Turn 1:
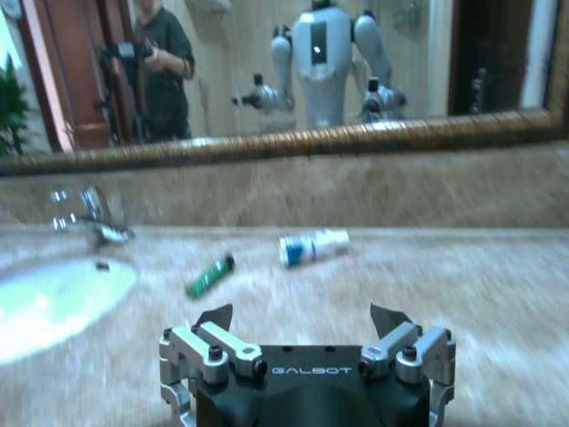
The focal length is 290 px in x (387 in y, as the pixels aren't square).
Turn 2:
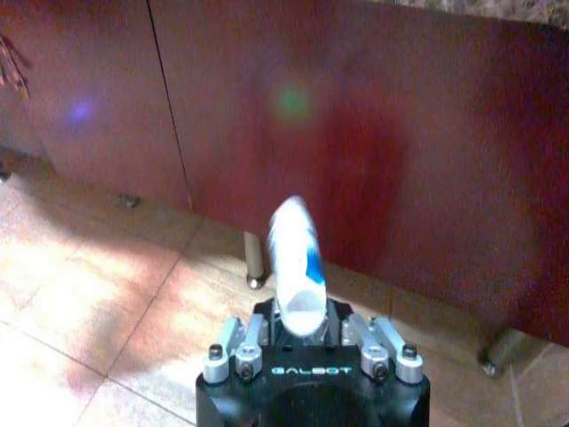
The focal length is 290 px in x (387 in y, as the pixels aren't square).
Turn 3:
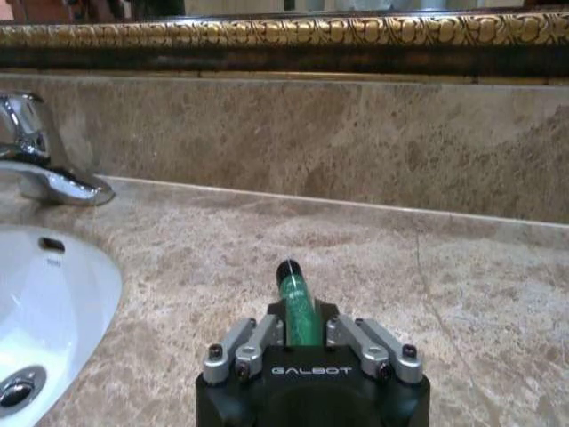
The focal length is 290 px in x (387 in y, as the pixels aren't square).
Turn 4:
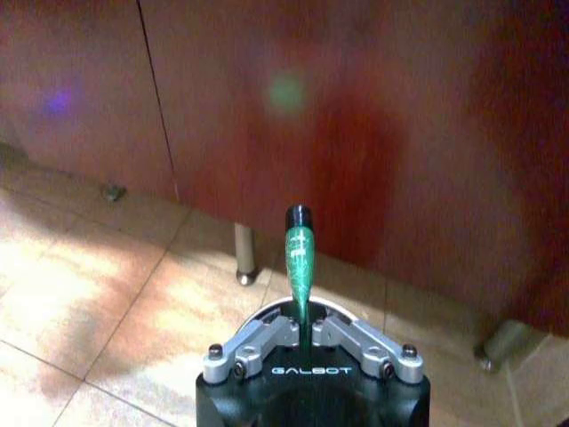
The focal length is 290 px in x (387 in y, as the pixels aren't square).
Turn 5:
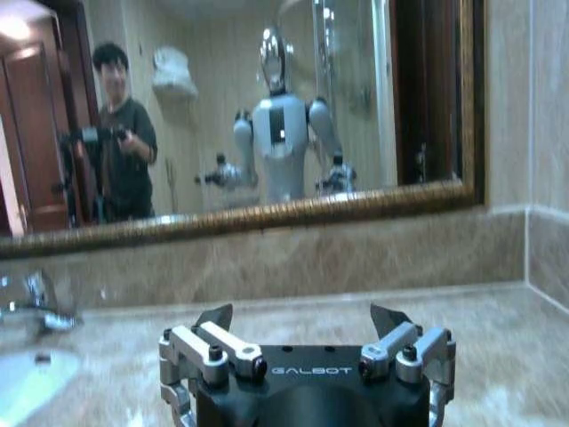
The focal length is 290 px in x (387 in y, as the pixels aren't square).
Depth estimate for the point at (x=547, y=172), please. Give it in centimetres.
53.9cm
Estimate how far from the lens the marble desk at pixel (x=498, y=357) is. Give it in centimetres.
42.7cm
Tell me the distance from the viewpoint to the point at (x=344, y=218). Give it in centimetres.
64.9cm
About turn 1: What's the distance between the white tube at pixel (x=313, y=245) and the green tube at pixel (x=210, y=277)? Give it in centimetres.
19.9cm
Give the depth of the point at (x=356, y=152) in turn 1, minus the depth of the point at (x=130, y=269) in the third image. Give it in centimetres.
32.5cm
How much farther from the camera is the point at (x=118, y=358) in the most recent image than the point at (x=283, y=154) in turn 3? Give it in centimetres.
16.0cm
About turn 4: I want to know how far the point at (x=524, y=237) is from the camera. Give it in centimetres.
42.9cm
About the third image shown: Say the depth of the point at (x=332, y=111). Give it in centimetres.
37.5cm
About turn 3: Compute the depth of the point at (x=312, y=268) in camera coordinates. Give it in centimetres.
30.0cm
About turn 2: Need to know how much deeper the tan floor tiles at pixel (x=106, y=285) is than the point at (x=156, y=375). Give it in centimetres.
13.1cm
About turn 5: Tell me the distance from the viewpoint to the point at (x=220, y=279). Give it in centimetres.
71.7cm
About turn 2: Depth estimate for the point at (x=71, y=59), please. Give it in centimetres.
55.5cm
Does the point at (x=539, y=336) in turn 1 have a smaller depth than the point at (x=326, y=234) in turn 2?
yep
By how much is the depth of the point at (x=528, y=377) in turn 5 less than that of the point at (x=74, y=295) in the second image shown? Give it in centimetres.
39.1cm
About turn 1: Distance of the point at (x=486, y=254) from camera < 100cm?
yep
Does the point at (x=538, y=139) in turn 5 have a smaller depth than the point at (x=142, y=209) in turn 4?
yep
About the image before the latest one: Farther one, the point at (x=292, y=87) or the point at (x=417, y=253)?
the point at (x=417, y=253)
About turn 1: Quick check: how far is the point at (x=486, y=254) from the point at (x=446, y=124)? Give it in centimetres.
19.5cm
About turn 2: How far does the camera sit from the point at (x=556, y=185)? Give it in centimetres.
37.8cm
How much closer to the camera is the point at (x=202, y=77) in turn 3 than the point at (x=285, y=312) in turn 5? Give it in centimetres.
23.9cm
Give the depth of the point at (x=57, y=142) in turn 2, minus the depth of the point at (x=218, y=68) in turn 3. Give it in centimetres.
31.0cm
